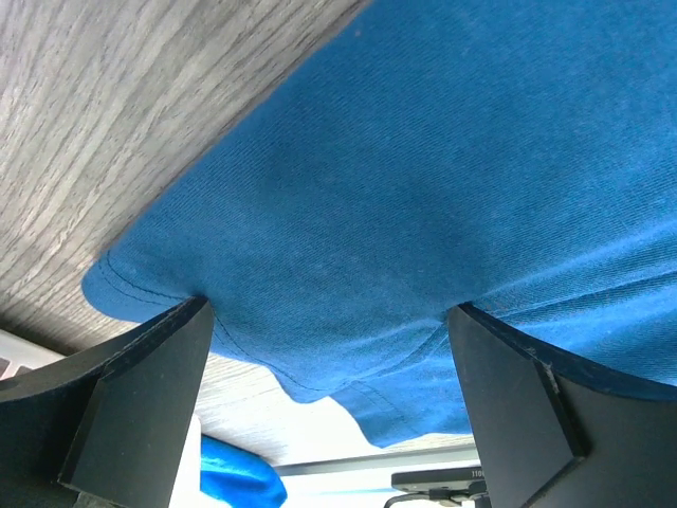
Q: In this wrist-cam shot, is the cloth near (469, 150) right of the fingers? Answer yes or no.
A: Yes.
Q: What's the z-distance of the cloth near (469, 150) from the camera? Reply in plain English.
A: Along the camera's viewing axis, the cloth near (469, 150) is 9.6 centimetres out.
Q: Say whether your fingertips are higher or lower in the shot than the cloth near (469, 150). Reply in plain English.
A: The fingertips are lower in the shot.
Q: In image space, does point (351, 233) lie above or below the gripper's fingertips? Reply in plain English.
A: In the picture, point (351, 233) is above the gripper's fingertips.
